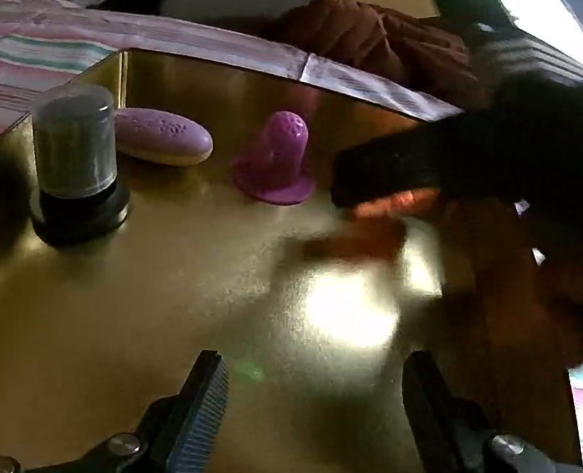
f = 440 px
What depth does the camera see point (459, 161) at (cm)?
The camera is 14 centimeters from point (459, 161).

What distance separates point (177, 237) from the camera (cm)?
Depth: 23 centimeters.

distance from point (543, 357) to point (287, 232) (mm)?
It comes to 153 millimeters.

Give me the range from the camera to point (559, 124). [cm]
Roughly 11 centimeters from the viewpoint.

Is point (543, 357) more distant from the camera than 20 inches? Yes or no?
no

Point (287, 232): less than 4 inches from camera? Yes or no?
no

